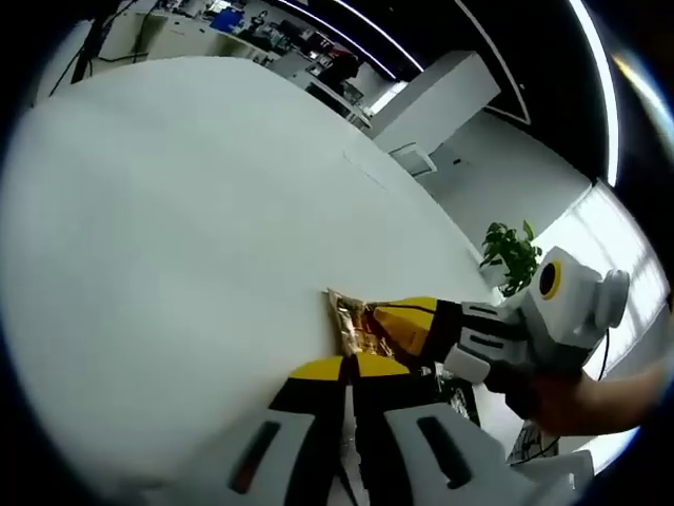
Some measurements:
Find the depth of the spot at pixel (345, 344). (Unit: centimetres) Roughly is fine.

It's 13 centimetres away.

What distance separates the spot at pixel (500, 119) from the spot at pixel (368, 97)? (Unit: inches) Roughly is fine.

My estimate is 129 inches.

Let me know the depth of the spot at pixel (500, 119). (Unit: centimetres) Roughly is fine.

I'd say 241 centimetres.

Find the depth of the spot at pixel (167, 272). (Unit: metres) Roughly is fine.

The depth is 0.09 metres.

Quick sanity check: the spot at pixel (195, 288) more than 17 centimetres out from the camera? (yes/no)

no

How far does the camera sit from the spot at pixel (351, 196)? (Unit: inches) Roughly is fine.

Close to 12 inches.

